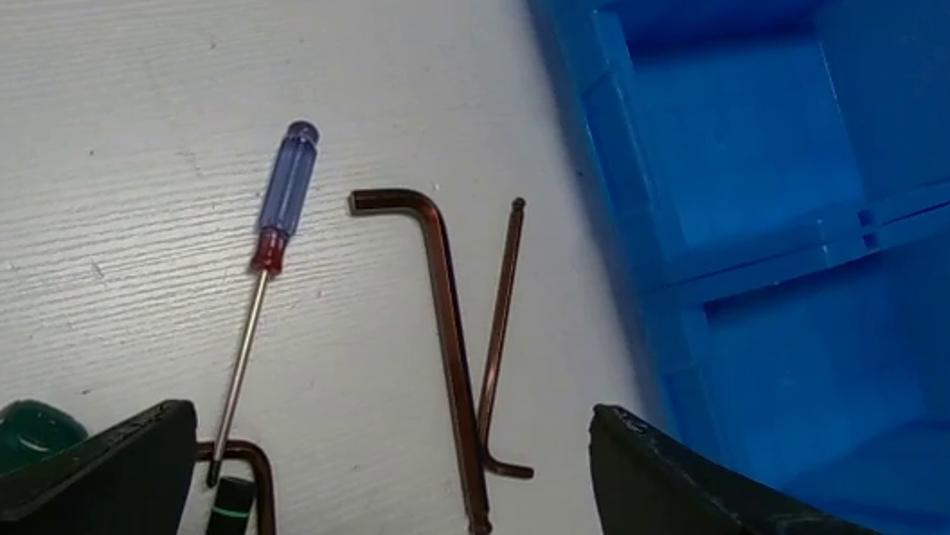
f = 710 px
Q: Still short of the screwdriver located at [290, 179] after the jaws advance 400 mm straight ahead? Answer yes or no.
A: no
Q: How big is the sideways gap from the hand to the screwdriver located at [290, 179], and which way? Roughly is fine.
A: The side-to-side move that centers the gripper on the screwdriver located at [290, 179] is 54 mm left.
Q: How far to go forward till I'm level with the hex key located at [366, 202]? Roughly is fine.
A: Along where the gripper points, the separation between its tips and the hex key located at [366, 202] is 188 mm.
Q: Tell me the sideways distance I'd have to cover to line up with the hex key located at [366, 202]. Roughly is fine.
A: The lateral shift required before the jaws line up with the hex key located at [366, 202] is 20 mm left.
